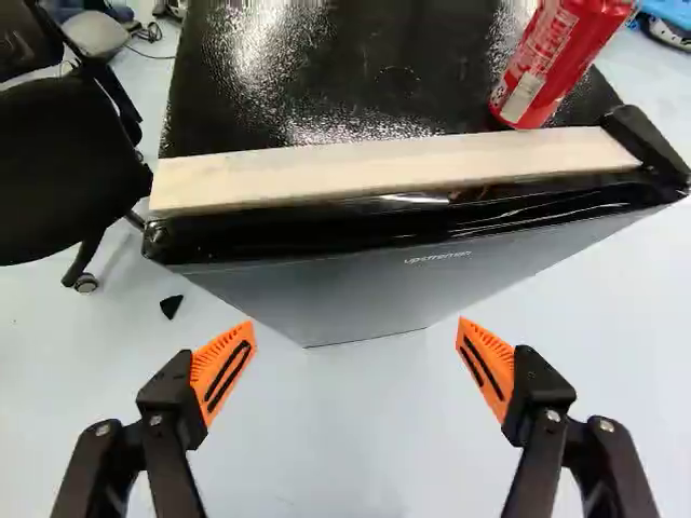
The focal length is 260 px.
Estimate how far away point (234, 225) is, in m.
0.186
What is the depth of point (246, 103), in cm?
22.9
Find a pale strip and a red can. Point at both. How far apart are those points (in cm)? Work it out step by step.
Pale strip: pixel (332, 172), depth ~ 20.6 cm
Red can: pixel (567, 31), depth ~ 16.5 cm
Difference in the image plane ~ 18.1 cm
Depth difference = 20.6 - 16.5 = 4.1 cm
Straight-line distance = sqrt(difference in the image plane**2 + depth difference**2) = sqrt(18.1**2 + 4.1**2) = 18.6 cm
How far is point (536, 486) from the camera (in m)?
0.081
